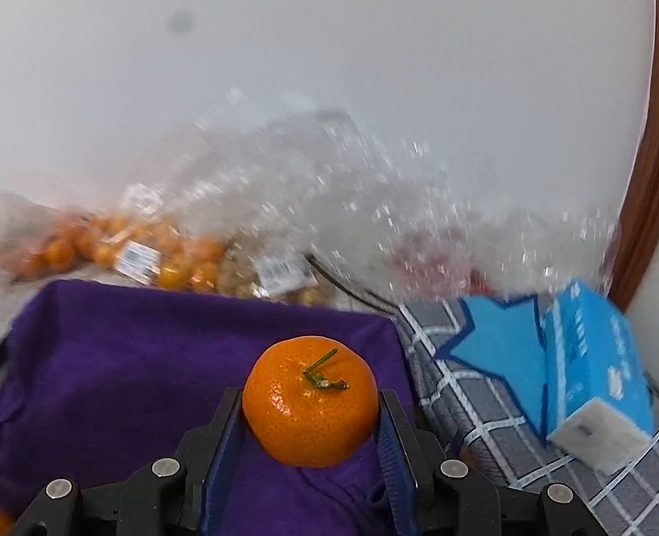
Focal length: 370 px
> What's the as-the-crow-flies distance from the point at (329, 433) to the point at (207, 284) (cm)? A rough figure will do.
28 cm
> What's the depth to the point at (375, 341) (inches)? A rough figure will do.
11 in
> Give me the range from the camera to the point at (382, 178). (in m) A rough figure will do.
0.39 m
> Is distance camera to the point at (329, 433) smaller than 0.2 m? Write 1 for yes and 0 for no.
1
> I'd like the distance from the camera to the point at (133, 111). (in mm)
370 mm
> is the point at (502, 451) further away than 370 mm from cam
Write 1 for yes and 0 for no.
0
